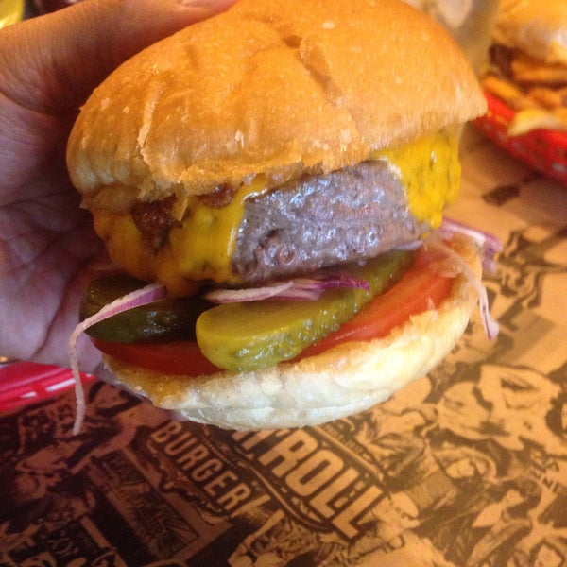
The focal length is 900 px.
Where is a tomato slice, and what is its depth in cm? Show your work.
Position in the image: (359, 328)
Edge pixels: (107, 353), (450, 291)
Apparent span = √((450 - 107)² + (353 - 291)²) = 349 px
Physical span ≈ 9.1 cm
Distance from the camera = focal length · physical span / apparent span = 900 · 9.1 / 349 = 23.5 cm
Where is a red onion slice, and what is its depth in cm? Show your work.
Position in the image: (288, 289)
Edge pixels: (207, 299), (366, 282)
Apparent span = √((366 - 207)² + (299 - 282)²) = 160 px
Physical span ≈ 4.0 cm
Distance from the camera = focal length · physical span / apparent span = 900 · 4.0 / 160 = 22.5 cm
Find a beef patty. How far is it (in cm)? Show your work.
Position in the image: (308, 223)
Edge pixels: (144, 237), (424, 223)
Apparent span = √((424 - 144)² + (237 - 223)²) = 280 px
Physical span ≈ 7.0 cm
Distance from the camera = focal length · physical span / apparent span = 900 · 7.0 / 280 = 22.5 cm
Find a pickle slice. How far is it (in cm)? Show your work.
Position in the image: (288, 319)
Edge pixels: (203, 353), (411, 259)
Apparent span = √((411 - 203)² + (353 - 259)²) = 228 px
Physical span ≈ 5.6 cm
Distance from the camera = focal length · physical span / apparent span = 900 · 5.6 / 228 = 22.1 cm
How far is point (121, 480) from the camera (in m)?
0.282
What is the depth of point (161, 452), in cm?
29.1
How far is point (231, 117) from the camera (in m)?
0.212
